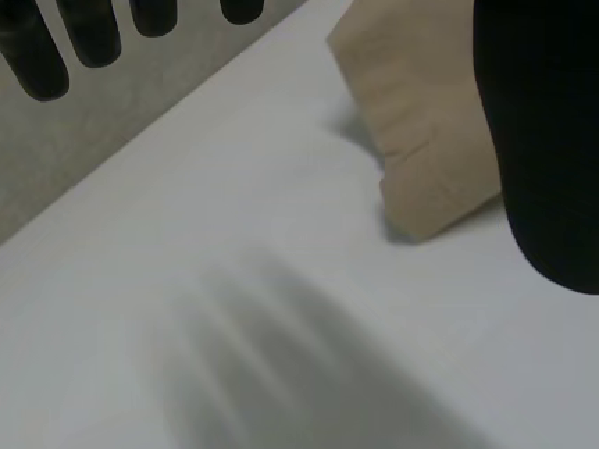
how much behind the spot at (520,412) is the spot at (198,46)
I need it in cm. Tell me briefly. Roughly 48.2 cm.
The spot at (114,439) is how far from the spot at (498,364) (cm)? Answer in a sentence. My estimate is 19.0 cm.
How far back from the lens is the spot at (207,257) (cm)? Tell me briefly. Approximately 36.2 cm.
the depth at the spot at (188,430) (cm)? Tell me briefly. Somewhere near 25.5 cm.
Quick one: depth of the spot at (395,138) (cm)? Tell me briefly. 30.7 cm.
